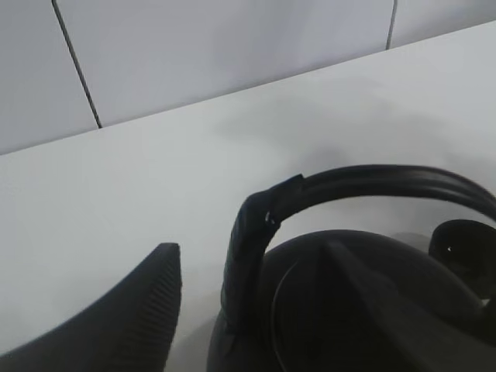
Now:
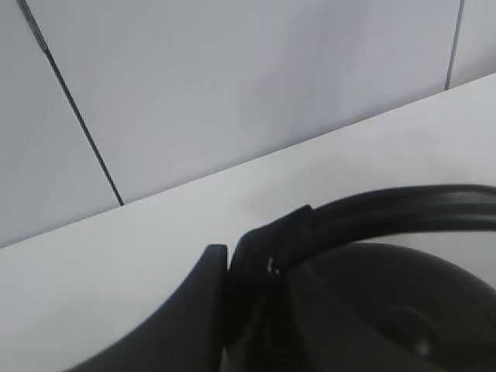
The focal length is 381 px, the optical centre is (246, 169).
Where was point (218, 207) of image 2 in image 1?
[188, 130]
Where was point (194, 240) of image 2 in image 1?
[166, 154]
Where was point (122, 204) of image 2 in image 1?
[99, 126]
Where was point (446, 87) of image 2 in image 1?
[387, 47]
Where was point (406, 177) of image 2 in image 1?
[347, 112]
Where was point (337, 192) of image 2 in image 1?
[290, 121]
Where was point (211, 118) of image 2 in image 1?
[185, 52]
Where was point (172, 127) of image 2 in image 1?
[149, 56]
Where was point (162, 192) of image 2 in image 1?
[137, 119]
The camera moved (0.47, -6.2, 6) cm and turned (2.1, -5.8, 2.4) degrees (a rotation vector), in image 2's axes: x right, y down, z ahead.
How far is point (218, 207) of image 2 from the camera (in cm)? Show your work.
Match in image 1: (188, 130)
Lens distortion: small
With the camera's turn undone = (188, 130) rotated by (-2.1, 5.8, -2.4) degrees = (226, 146)
Shift in y = 146 − 207 = -61 px
Pixels from centre = 146 − 169 = -23 px
Depth = (focal length × move down − pixels from centre × move ahead) ÷ shift = (381 × (-6.2) − (-23) × 6) ÷ (-61) = (-2362.2 − (-138)) ÷ (-61) = -2224.2 ÷ (-61) = 36.5 cm
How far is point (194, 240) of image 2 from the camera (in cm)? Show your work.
Match in image 1: (166, 154)
Lens distortion: small
With the camera's turn undone = (166, 154) rotated by (-2.1, 5.8, -2.4) degrees = (205, 171)
Shift in y = 171 − 240 = -69 px
Pixels from centre = 171 − 169 = 2 px
Depth = (focal length × move down − pixels from centre × move ahead) ÷ shift = (381 × (-6.2) − 2 × 6) ÷ (-69) = (-2362.2 − 12) ÷ (-69) = -2374.2 ÷ (-69) = 34.4 cm
